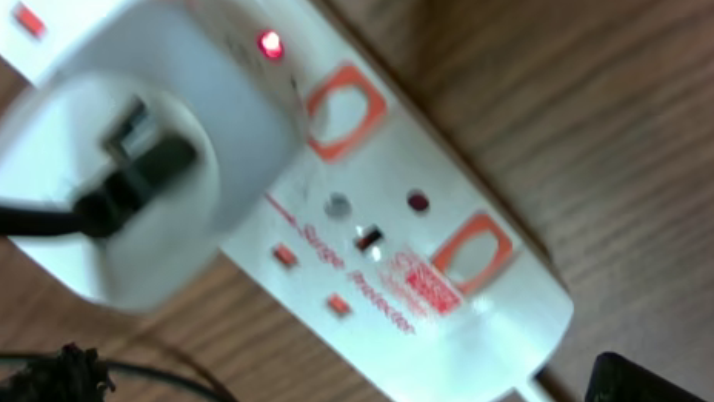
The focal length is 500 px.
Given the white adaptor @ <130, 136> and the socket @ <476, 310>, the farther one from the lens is the socket.
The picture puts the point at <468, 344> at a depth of 15.2 cm.
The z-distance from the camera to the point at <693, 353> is 18.2 cm.
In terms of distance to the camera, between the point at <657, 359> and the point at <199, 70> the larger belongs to the point at <657, 359>.
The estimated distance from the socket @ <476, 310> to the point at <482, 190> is 3.5 cm.
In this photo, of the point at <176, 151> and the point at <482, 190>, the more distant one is the point at <482, 190>.
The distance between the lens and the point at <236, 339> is 19.1 cm.
